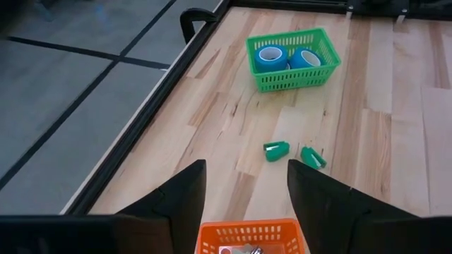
Measured across, the green basket comes to 15cm.
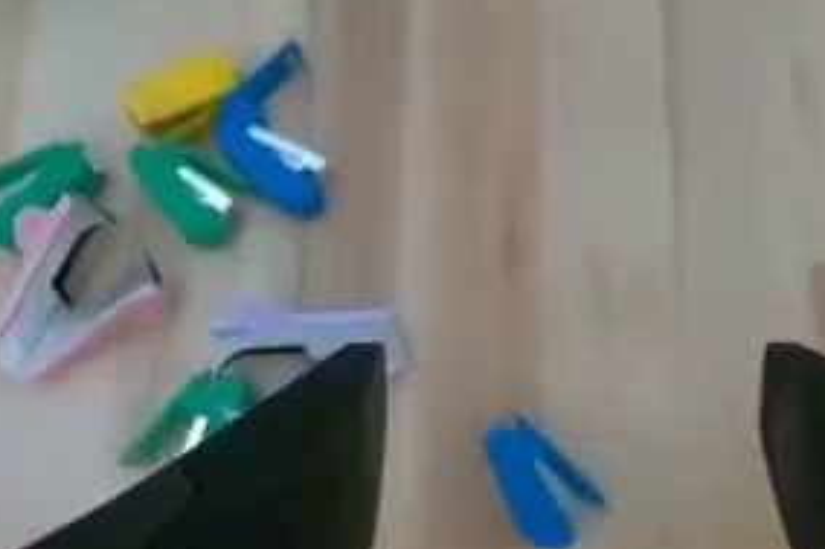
Measured across, the yellow block at (169, 97) comes to 3cm.
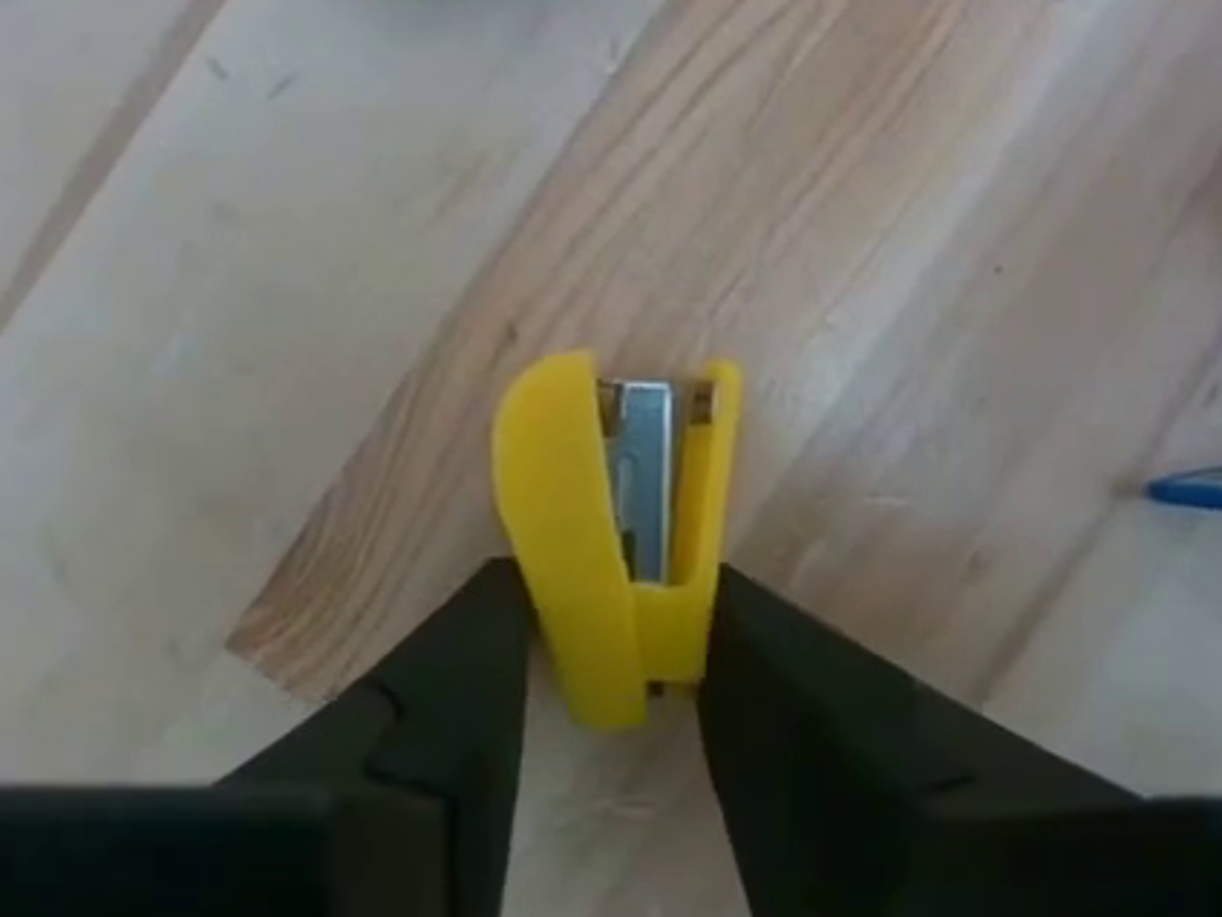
Measured across, the yellow stapler at (615, 448) comes to 2cm.
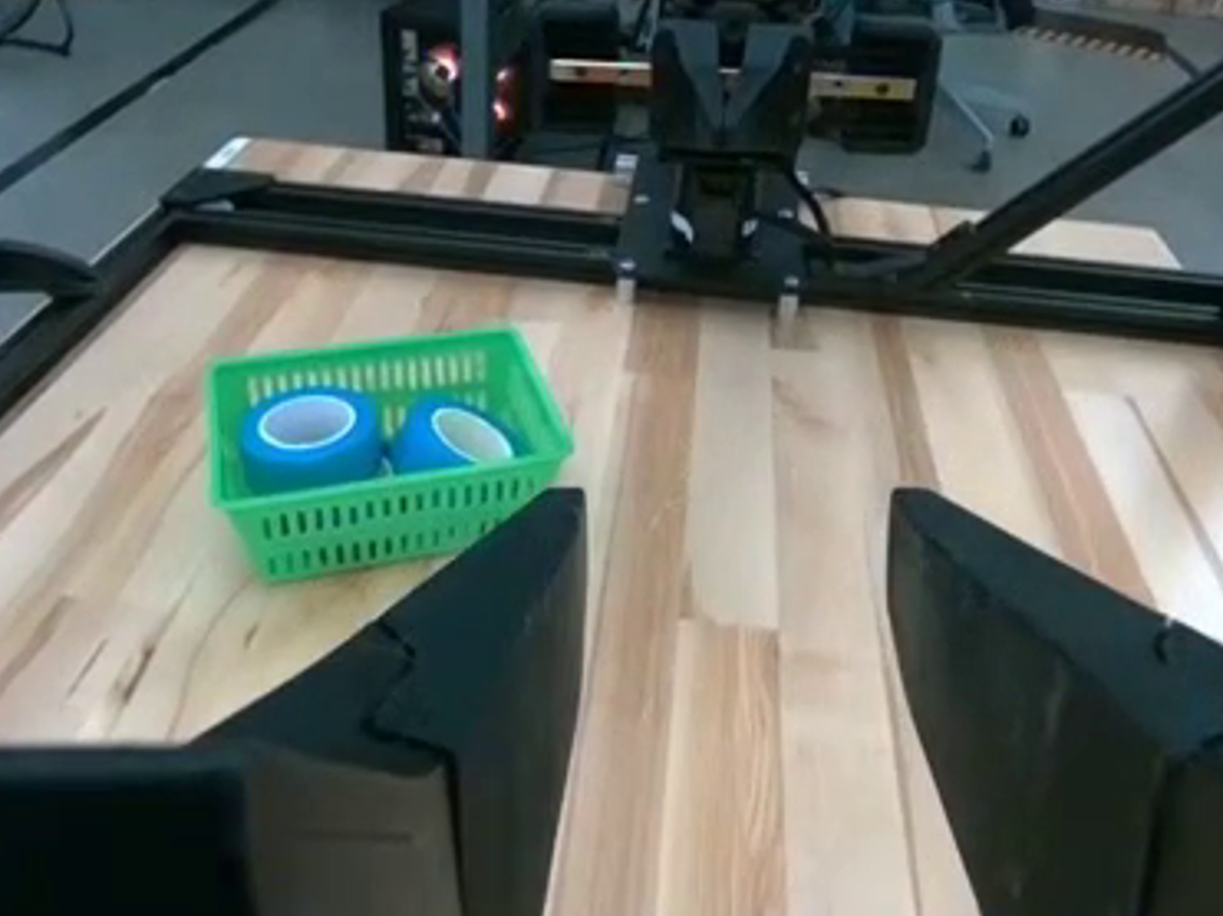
Measured across, the tape at (314, 429) comes to 6cm.
